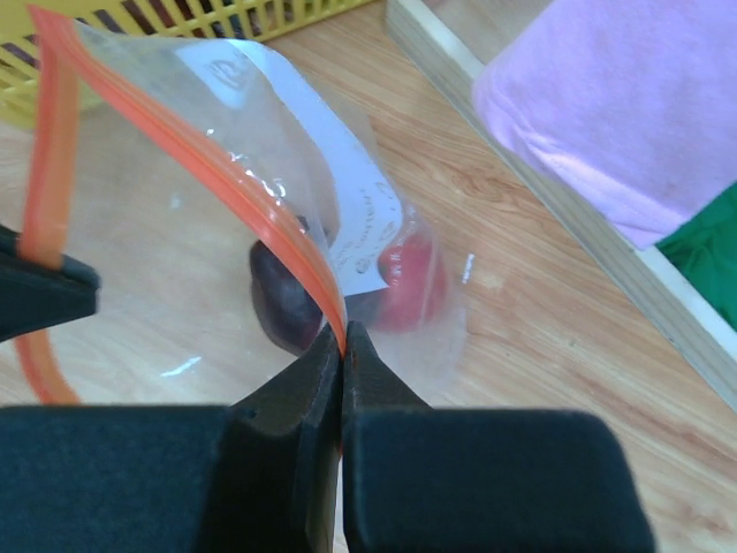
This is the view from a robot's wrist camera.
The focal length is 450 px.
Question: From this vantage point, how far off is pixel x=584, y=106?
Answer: That's 15.8 cm.

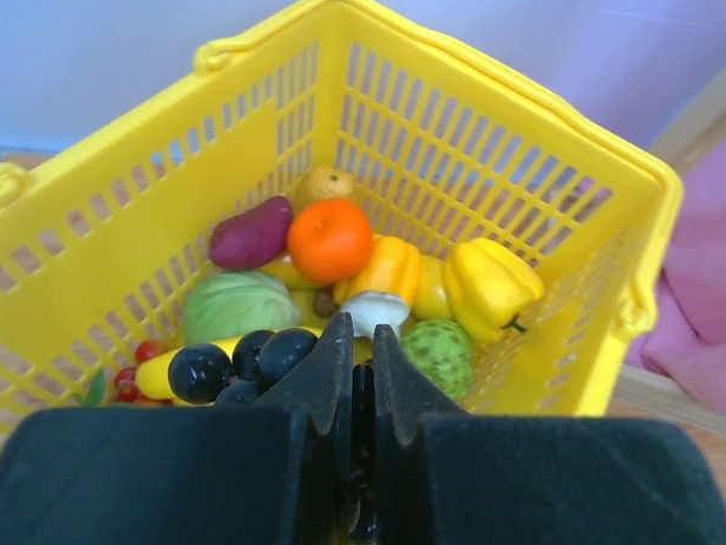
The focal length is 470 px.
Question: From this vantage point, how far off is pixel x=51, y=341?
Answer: That's 30.8 cm.

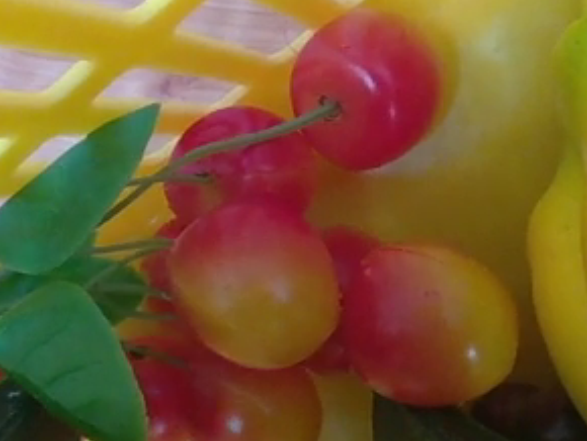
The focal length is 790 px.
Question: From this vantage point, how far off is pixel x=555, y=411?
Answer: That's 12.0 cm.

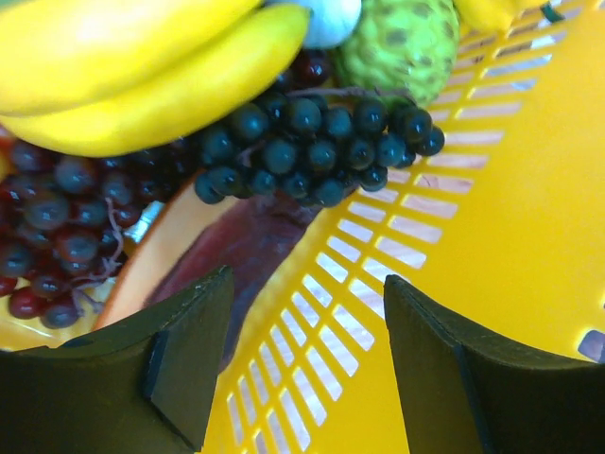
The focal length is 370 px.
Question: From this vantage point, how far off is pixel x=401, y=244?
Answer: That's 20.3 cm.

